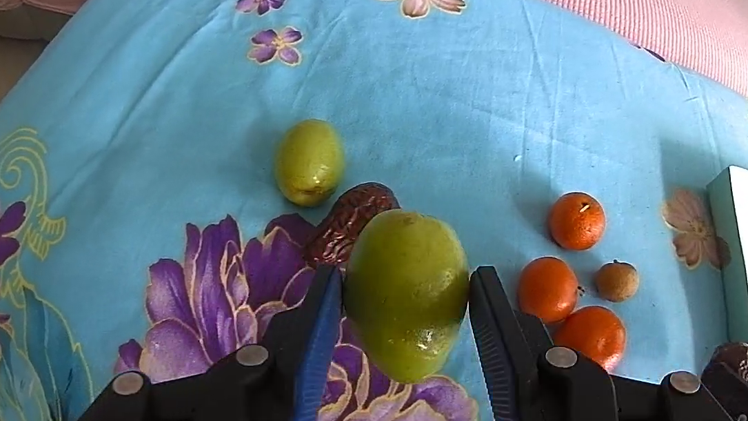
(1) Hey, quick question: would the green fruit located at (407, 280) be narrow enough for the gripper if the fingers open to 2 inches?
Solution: yes
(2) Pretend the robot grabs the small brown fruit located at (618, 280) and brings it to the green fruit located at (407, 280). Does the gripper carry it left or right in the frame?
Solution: left
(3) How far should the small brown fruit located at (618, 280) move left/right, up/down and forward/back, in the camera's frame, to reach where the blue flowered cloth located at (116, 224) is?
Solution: 11.1 inches to the left, then 1.3 inches up, then 0.8 inches back
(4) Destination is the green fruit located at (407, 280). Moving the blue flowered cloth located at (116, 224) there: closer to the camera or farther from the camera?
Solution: closer
